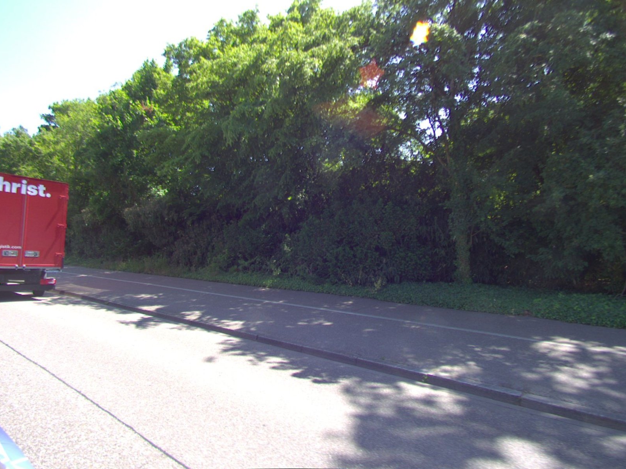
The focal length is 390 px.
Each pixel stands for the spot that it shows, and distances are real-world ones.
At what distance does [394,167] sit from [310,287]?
494cm

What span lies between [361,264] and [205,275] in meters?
7.16

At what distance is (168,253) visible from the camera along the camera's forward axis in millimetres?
19623

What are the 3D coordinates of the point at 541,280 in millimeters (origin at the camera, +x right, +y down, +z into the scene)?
(6616, 1287, 11632)

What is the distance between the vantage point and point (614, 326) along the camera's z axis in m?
7.03

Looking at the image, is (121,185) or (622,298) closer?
(622,298)

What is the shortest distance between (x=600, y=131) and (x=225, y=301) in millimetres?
10599

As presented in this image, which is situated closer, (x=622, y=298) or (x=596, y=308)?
(x=596, y=308)

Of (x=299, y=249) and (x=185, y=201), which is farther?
(x=185, y=201)

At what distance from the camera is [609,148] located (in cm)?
792

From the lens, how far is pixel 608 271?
29.2 ft

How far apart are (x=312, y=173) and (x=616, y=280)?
951 centimetres

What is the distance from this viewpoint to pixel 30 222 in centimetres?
999

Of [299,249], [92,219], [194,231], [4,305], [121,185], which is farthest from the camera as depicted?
[92,219]

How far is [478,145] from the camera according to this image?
12.1m

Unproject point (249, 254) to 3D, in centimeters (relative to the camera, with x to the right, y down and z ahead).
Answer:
(-237, 73, 1446)

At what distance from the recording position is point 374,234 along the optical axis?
10.9 metres

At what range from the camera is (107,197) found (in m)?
24.4

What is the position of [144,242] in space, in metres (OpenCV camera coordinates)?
(-10.02, 0.49, 22.74)

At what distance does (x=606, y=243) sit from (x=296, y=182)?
8627mm

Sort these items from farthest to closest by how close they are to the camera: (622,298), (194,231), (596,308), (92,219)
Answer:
(92,219), (194,231), (622,298), (596,308)

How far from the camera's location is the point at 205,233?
1852cm

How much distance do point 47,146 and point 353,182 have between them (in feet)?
98.4
